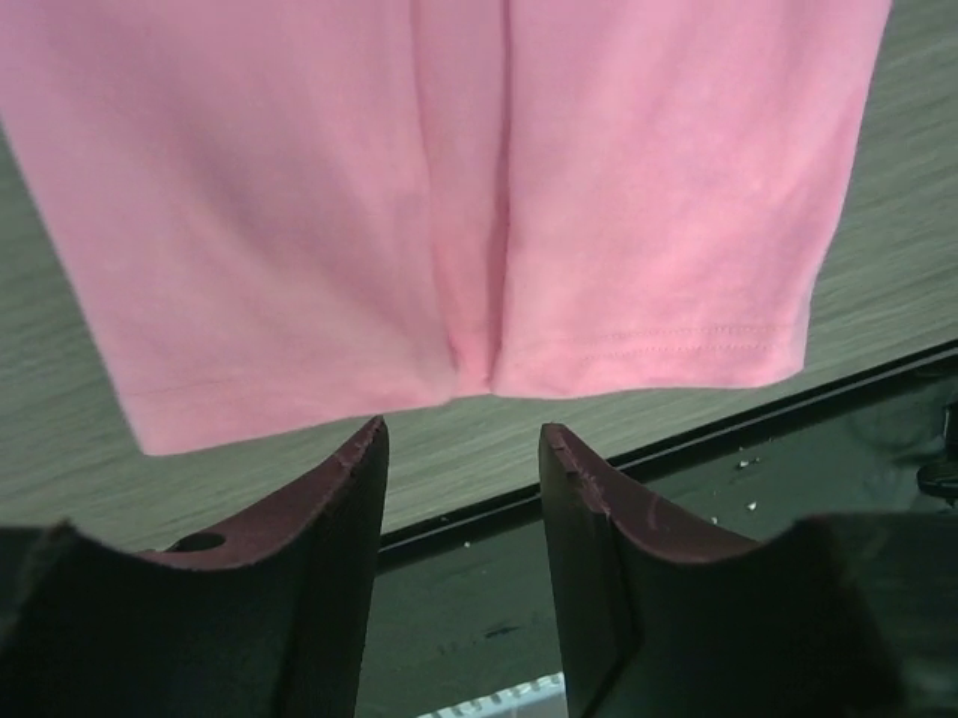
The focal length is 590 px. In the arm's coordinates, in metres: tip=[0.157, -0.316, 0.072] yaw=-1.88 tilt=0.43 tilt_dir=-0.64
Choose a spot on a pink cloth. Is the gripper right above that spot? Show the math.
Pink cloth: pixel (324, 210)
Spot straight below the gripper: (443, 339)
Gap right in the picture ~ -0.035 m
Gap up in the picture ~ 0.046 m
Picture right, in the arm's axes = (cos(yaw), sin(yaw)) = (cos(-1.88), sin(-1.88)) = (-0.304, -0.953)
Picture up, in the arm's axes = (-sin(yaw), cos(yaw)) = (0.953, -0.304)
Move = gap right * picture right + gap up * picture up = -0.035 * (-0.304, -0.953) + 0.046 * (0.953, -0.304) = (0.054, 0.019) m
New position = tip + move = (0.157, -0.316) + (0.054, 0.019) = (0.211, -0.297) m
Length of the move = sqrt(0.054**2 + 0.019**2) = 0.057 m
Lined up (within 0.02 m)? 0.057 >= 0.02, so no
